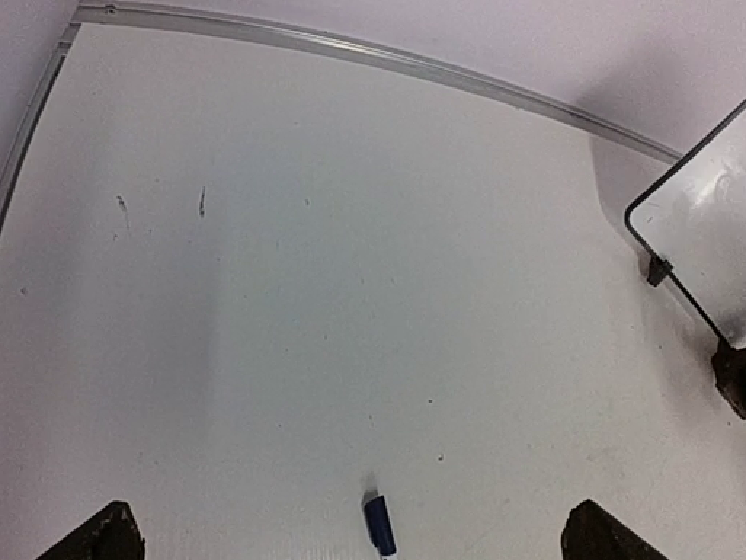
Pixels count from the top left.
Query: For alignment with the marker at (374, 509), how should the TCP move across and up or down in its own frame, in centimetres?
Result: right: 1.1, down: 19.1
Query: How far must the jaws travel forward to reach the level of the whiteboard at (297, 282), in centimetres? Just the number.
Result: 26.7
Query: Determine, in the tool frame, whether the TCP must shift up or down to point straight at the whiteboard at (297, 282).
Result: down
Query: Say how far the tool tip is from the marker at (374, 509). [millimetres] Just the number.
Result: 247
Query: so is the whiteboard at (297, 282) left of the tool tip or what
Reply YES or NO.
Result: YES
